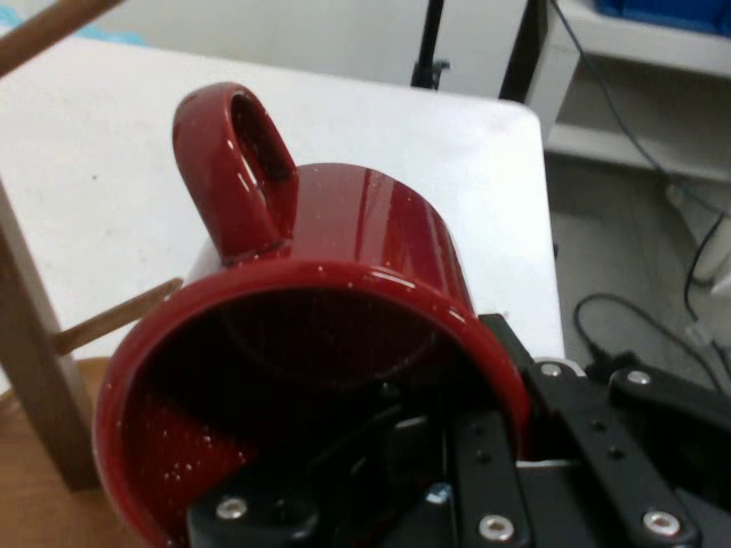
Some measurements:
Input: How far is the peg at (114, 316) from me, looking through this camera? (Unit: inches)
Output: 11.6 in, roughly.
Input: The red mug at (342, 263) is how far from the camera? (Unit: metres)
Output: Roughly 0.125 m from the viewpoint.
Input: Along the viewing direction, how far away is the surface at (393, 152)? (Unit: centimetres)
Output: The camera is 63.5 cm from the surface at (393, 152).
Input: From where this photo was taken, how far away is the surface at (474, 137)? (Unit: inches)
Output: 26.1 in, roughly.
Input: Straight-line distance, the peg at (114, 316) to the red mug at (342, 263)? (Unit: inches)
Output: They're about 7.9 in apart.
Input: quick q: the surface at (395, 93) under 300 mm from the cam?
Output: No
